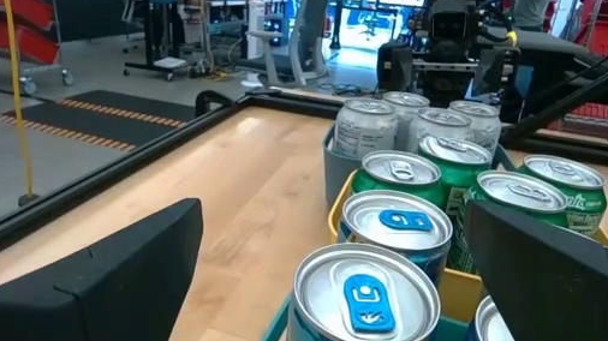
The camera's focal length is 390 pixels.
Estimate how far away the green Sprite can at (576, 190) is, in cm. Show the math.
Real size ~ 6.1 cm
Opposite edges: (546, 155), (601, 219)
Size in pixels = sqrt((601 - 546)**2 + (219 - 155)**2) = 84 px
Depth = focal length * real size / size in pixels = 390 * 6.1 / 84 = 28.3 cm
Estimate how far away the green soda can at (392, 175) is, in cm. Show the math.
Real size ~ 5.7 cm
Opposite edges: (358, 170), (440, 182)
Size in pixels = sqrt((440 - 358)**2 + (182 - 170)**2) = 83 px
Depth = focal length * real size / size in pixels = 390 * 5.7 / 83 = 26.8 cm
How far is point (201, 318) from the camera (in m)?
0.297
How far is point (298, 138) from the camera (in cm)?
66.6
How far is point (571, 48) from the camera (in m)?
1.133
